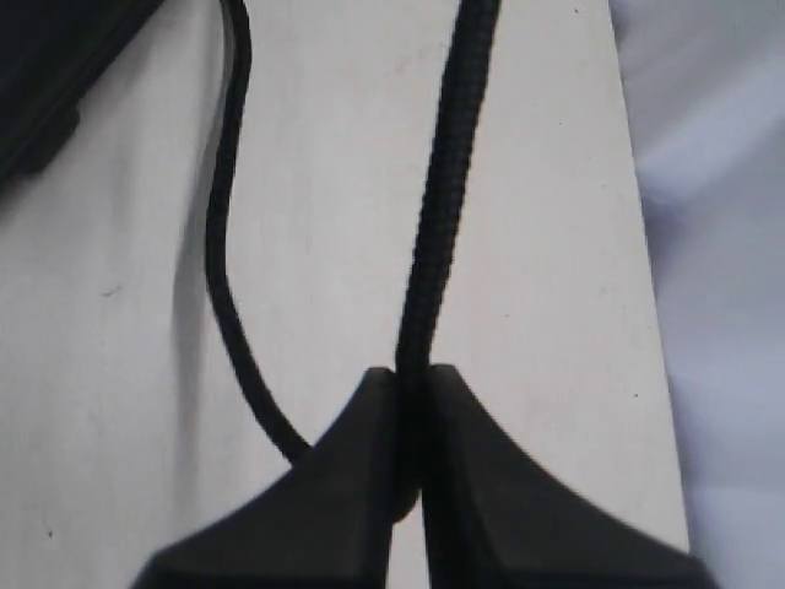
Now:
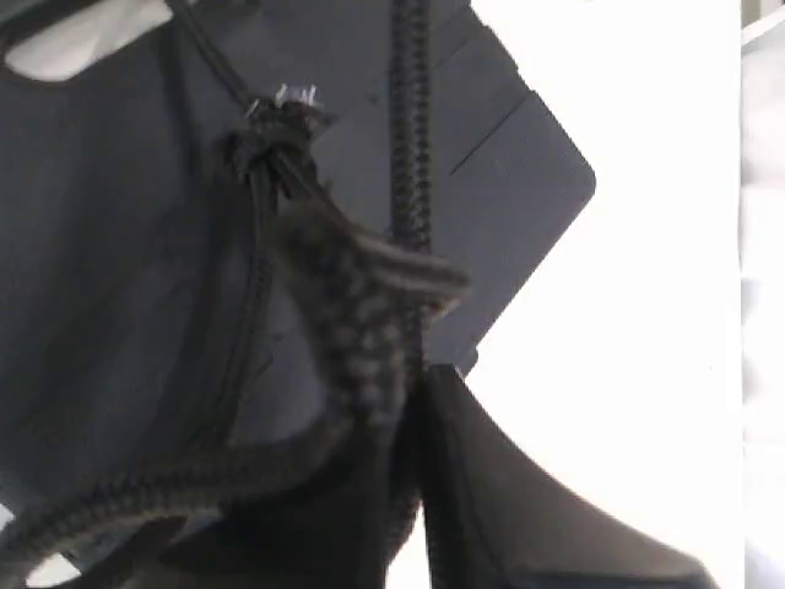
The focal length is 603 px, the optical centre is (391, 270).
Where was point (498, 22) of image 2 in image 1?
out of view
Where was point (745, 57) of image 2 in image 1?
out of view
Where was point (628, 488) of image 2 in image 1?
[498, 123]
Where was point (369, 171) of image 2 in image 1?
out of view
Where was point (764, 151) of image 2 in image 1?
out of view
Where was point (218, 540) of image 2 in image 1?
on the gripper
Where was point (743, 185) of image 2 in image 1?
out of view
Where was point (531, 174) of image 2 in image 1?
out of view
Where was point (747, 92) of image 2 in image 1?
out of view
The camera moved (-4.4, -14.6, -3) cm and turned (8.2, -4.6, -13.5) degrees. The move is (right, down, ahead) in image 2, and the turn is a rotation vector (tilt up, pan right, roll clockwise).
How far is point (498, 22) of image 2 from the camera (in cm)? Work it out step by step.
Match in image 1: out of view, so can't triangulate
Estimated depth: about 39.2 cm
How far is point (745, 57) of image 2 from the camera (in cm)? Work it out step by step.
Match in image 1: out of view, so can't triangulate
Estimated depth: about 55.0 cm
